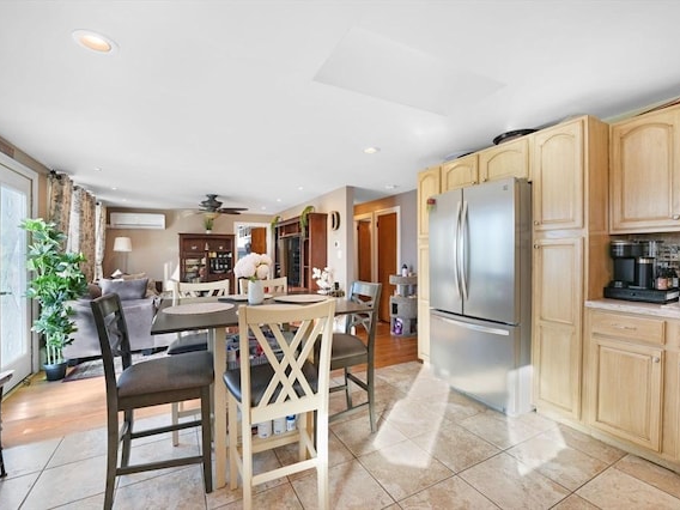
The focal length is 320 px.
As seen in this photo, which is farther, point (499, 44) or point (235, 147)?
point (235, 147)

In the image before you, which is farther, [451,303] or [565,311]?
[451,303]

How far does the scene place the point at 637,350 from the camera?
1906 millimetres

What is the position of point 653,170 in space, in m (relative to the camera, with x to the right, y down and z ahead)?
(2.03, -0.55, 2.02)

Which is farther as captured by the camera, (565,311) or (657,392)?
(565,311)

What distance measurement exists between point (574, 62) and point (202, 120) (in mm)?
2555

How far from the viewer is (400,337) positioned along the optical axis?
494 cm

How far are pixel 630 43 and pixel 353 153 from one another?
2286 mm

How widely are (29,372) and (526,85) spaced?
516 centimetres

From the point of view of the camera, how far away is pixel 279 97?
2.23 metres

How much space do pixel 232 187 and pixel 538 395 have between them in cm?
481

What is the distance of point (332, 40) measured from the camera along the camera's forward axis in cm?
161

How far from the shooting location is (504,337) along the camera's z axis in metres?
2.43

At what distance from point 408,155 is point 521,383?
2.39 m

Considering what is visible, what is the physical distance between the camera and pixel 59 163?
12.5 ft

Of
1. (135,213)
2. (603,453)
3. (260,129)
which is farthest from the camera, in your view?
(135,213)

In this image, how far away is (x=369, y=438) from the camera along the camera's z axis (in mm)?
2179

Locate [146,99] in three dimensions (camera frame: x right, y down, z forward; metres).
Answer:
(-1.33, -1.07, 2.28)

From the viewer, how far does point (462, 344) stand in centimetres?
276

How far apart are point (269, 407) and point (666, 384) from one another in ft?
7.27

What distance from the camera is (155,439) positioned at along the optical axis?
7.33ft

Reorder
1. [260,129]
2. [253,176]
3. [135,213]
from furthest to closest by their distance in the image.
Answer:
1. [135,213]
2. [253,176]
3. [260,129]

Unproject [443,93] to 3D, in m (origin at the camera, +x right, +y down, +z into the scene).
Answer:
(0.72, -1.12, 2.23)
